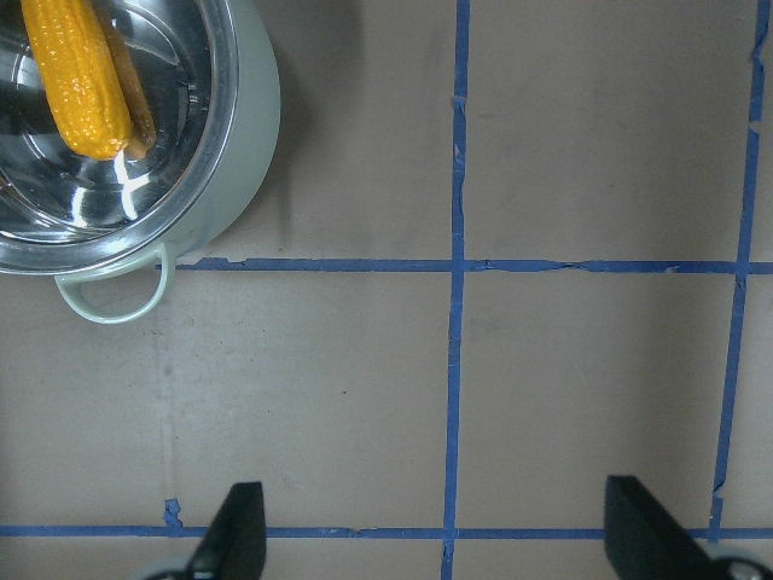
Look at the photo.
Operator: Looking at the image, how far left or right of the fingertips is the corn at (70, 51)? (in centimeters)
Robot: Left: 21.8 centimeters
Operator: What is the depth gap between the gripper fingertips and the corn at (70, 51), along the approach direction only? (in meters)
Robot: Approx. 0.218 meters
